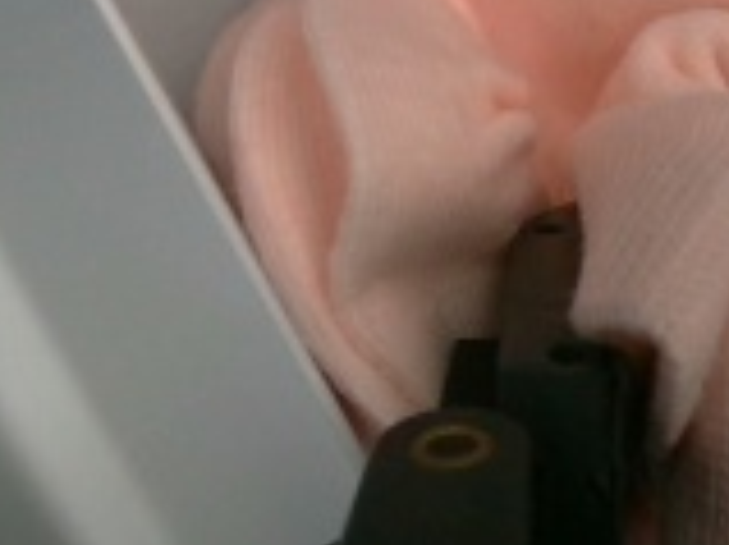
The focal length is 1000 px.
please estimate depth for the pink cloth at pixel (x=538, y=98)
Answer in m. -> ~0.087m
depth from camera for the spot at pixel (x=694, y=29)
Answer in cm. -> ~7.4cm
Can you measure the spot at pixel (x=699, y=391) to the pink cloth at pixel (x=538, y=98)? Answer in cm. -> ~3.1cm
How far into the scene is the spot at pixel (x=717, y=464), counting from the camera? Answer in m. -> ~0.070m
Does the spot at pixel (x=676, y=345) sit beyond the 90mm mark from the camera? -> no
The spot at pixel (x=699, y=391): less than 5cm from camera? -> no
